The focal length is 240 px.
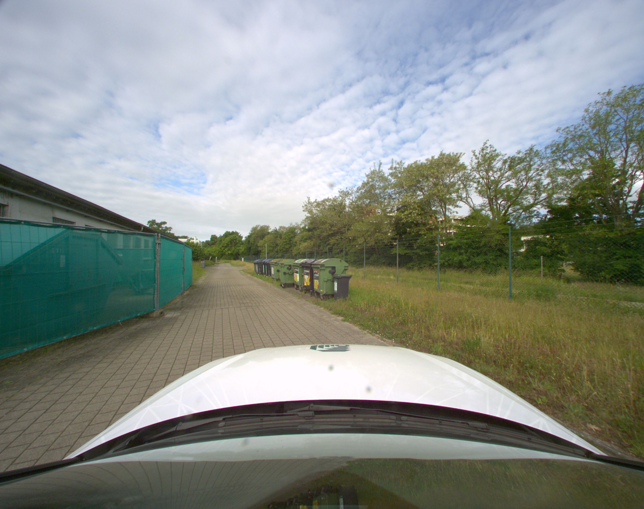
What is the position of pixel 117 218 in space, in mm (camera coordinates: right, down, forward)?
(-13035, -2109, 15055)

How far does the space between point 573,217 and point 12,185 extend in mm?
32160

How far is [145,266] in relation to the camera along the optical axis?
18.0 feet

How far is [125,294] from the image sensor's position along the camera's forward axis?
16.1 ft

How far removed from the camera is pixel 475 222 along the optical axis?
19497 mm

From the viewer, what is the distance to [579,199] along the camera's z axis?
16.1 metres

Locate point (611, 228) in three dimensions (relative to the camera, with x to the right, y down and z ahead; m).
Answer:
(17.04, -1.48, 14.41)

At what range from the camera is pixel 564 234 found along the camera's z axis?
57.4ft

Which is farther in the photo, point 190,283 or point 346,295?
point 190,283

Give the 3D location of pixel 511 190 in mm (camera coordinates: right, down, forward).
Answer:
(15734, -5215, 20476)

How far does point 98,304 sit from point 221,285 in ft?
27.9

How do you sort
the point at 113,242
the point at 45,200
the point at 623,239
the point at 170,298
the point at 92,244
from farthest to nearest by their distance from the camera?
the point at 623,239, the point at 45,200, the point at 170,298, the point at 113,242, the point at 92,244

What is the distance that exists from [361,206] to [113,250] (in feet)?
108

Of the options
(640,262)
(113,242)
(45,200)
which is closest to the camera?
(113,242)

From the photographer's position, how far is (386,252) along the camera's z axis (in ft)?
107

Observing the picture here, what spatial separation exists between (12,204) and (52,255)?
730 cm

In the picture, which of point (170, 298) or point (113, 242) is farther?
point (170, 298)

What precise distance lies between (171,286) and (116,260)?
8.95 ft

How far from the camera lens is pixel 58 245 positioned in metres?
3.85

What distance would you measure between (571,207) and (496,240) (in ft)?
21.1

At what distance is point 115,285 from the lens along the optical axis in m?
4.73

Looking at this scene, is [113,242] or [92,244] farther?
[113,242]

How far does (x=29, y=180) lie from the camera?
25.5ft
